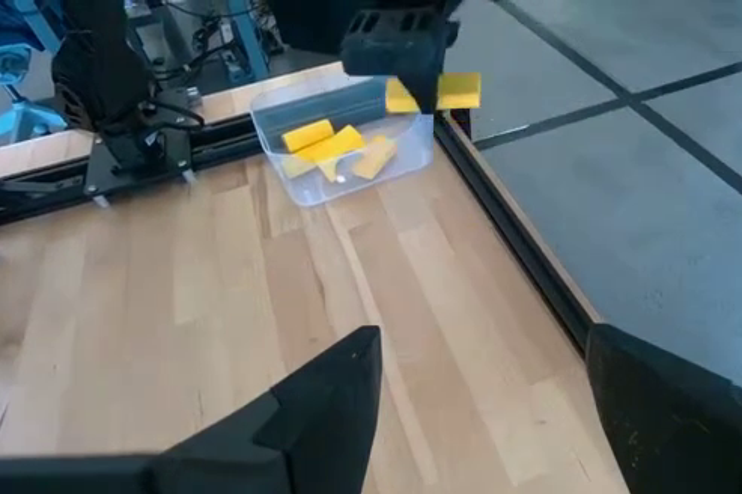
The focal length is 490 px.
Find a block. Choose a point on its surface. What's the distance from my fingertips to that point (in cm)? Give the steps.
Where the fingertips would meet: at (489, 354), depth ≈ 10.9 cm
Block: at (380, 151), depth ≈ 56.5 cm
Forward = object depth - fingertip depth = 56.5 - 10.9 = 45.6 cm
Right of the fingertips ≈ -8.1 cm
Down from the fingertips ≈ -15.4 cm
Straight-line distance = √(forward² + right² + down²) = √(45.6² + (-8.1)² + (-15.4)²) = 48.8 cm
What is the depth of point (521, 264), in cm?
48.9
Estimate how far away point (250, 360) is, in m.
0.445
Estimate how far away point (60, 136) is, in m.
0.701
